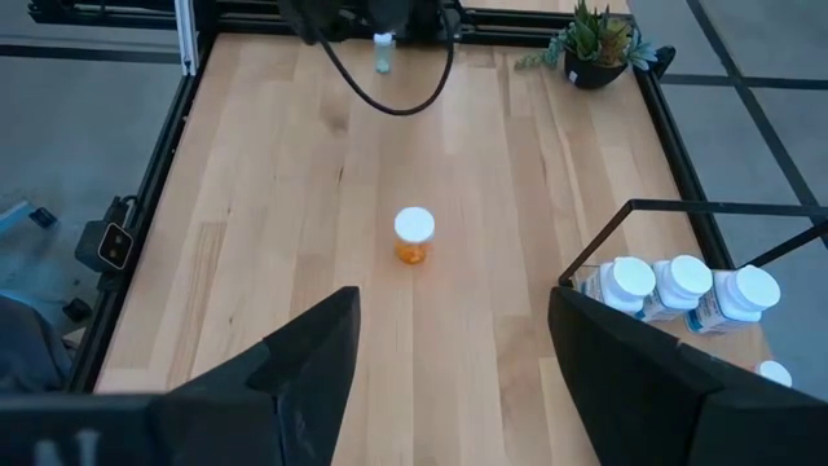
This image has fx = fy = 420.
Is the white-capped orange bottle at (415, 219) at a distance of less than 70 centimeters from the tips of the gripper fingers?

yes

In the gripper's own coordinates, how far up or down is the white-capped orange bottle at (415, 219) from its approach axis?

down: 10.0 centimeters

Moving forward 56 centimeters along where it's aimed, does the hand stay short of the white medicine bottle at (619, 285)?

no

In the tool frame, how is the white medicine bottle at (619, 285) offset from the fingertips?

right: 17.9 centimeters; down: 12.7 centimeters; forward: 24.6 centimeters

